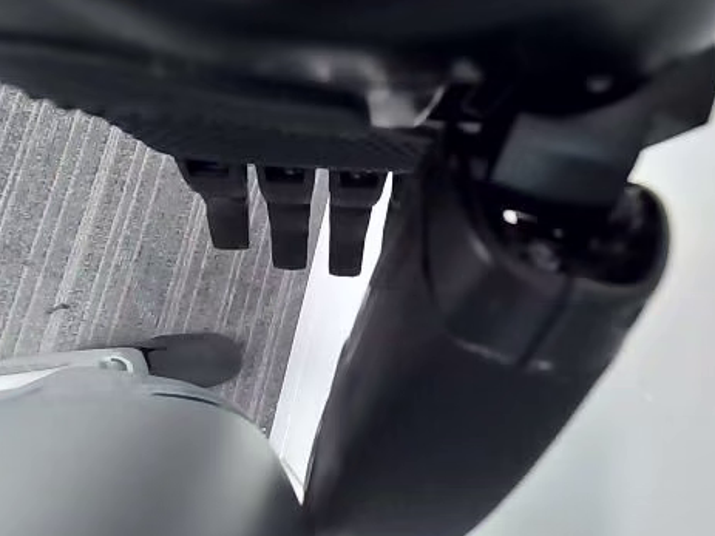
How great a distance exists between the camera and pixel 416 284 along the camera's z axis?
65 millimetres

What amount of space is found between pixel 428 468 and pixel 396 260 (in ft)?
0.128

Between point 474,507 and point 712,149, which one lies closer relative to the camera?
point 474,507

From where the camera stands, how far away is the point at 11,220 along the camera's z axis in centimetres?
55.2

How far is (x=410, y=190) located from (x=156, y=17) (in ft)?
0.122

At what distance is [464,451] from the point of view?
7.6 cm

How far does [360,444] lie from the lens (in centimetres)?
8.5

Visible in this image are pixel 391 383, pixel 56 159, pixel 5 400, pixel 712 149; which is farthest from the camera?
pixel 56 159

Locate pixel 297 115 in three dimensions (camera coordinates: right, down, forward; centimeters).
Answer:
(-0.8, -2.0, 6.1)

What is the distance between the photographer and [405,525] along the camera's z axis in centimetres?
9.4

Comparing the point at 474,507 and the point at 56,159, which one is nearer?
the point at 474,507

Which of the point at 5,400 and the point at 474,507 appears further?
the point at 5,400

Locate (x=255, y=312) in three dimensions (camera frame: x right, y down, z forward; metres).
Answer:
(-0.138, 0.060, 0.634)

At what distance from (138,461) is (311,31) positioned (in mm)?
98

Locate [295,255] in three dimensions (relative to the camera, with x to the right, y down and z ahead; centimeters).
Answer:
(-2.1, -0.4, 16.2)

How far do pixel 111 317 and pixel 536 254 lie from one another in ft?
2.022

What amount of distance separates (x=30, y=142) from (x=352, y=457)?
2.096 feet

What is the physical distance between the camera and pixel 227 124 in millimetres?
68

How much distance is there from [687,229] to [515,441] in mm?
123

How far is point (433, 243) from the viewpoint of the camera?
6.1cm

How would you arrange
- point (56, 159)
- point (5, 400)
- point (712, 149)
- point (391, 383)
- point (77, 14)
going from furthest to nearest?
1. point (56, 159)
2. point (712, 149)
3. point (5, 400)
4. point (391, 383)
5. point (77, 14)

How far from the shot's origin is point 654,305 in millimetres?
158

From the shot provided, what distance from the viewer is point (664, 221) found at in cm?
6.1
